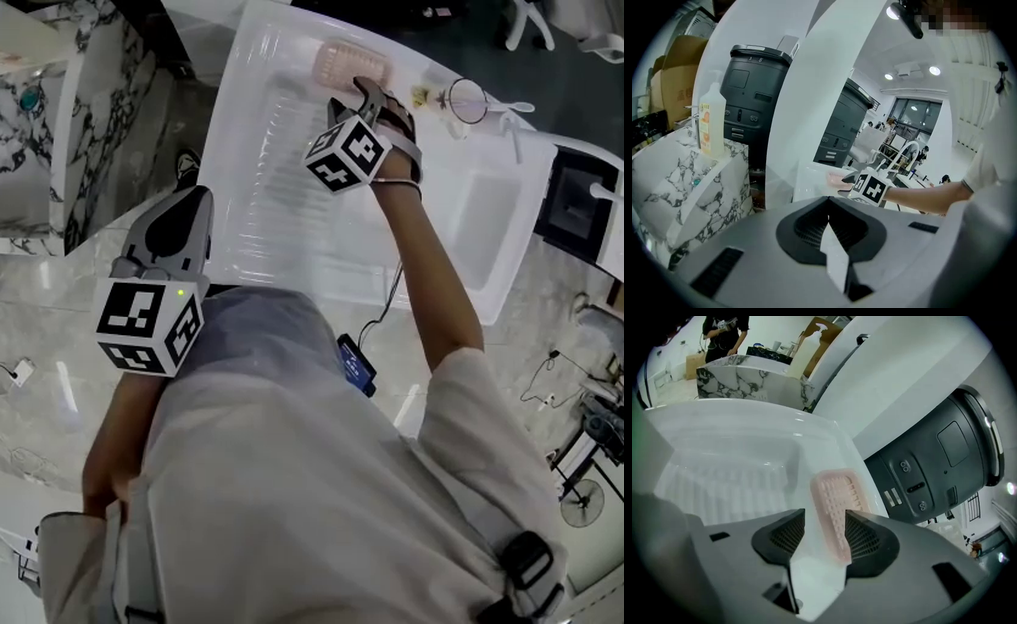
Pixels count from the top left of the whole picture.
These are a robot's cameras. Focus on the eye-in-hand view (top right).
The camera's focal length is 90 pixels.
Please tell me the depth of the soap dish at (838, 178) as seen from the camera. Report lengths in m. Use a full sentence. Looking through the camera, the soap dish at (838, 178) is about 0.42 metres away.
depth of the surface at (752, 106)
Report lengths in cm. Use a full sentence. The z-distance from the camera to the surface at (752, 106) is 48 centimetres.
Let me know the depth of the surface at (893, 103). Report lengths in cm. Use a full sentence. The surface at (893, 103) has a depth from the camera of 507 centimetres.
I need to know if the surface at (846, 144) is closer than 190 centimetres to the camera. yes
